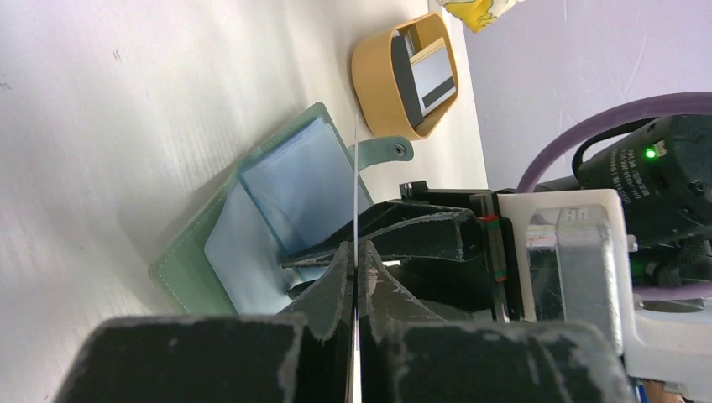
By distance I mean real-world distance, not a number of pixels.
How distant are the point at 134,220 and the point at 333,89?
0.613 ft

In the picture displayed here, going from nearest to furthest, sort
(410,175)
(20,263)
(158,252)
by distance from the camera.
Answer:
(20,263) → (158,252) → (410,175)

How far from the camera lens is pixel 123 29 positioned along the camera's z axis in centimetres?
16.1

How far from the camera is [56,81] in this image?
0.139 m

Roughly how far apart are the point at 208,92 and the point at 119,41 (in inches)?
1.79

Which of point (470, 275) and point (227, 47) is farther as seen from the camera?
point (227, 47)

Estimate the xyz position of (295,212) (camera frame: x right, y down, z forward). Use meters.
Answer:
(-0.043, 0.007, 0.239)

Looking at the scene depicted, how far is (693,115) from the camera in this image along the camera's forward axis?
0.149 m

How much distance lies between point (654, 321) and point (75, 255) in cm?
20.4

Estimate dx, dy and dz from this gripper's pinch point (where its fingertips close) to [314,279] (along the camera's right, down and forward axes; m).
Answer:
(-0.031, 0.034, 0.101)

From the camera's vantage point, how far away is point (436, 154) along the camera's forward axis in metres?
0.487

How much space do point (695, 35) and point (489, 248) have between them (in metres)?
0.664

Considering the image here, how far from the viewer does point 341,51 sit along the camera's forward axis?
0.311m

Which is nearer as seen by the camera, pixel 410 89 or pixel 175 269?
pixel 175 269

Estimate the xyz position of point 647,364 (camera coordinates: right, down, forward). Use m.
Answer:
(0.085, 0.048, 0.107)

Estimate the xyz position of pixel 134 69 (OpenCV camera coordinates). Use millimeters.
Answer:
(-104, -61, 164)

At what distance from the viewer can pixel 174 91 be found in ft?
0.588

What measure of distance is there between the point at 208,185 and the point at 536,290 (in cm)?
16.1

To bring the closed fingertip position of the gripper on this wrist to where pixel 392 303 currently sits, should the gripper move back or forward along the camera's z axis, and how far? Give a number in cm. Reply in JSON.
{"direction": "back", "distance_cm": 6.6}

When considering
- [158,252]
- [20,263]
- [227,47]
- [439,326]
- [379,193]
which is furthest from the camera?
[379,193]

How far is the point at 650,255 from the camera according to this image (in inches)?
8.15

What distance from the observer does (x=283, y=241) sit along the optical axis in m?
0.229

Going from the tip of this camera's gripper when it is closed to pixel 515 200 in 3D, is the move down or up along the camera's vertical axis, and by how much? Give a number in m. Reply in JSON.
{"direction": "up", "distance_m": 0.020}

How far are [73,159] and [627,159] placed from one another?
23.7cm

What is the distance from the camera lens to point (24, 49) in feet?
0.433

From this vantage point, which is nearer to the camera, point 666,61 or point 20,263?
point 20,263

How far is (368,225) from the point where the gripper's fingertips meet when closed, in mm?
75
